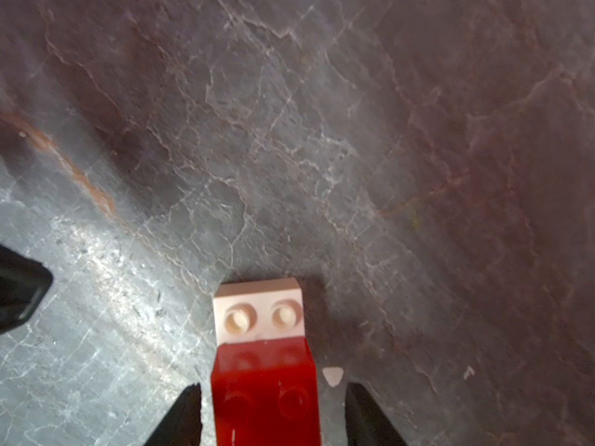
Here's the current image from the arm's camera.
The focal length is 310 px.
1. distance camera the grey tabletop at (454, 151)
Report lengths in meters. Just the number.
0.136
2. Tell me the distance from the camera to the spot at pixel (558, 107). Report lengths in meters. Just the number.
0.142
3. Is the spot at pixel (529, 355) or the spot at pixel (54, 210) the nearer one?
spot at pixel (54, 210)
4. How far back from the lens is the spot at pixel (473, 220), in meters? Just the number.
0.139
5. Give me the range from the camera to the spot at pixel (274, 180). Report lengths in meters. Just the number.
0.126
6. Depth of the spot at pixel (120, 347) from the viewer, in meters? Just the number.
0.120
